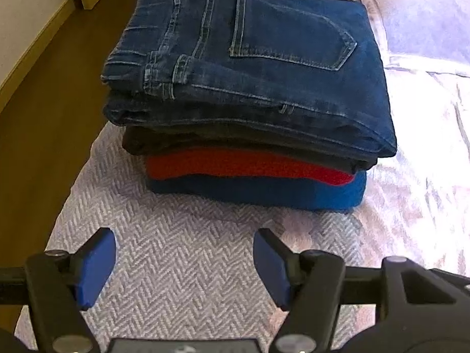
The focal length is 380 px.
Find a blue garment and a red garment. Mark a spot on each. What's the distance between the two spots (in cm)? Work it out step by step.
Blue garment: pixel (269, 192), depth ≈ 43.0 cm
Red garment: pixel (221, 162), depth ≈ 40.7 cm
Offset in the image plane ≈ 6.8 cm
Depth offset = 43.0 − 40.7 = 2.3 cm
Total distance = √(offset in the image plane² + depth offset²) = √(6.8² + 2.3²) = 7.2 cm
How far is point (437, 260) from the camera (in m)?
0.394
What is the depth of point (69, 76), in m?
1.536
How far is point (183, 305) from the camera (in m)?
0.366
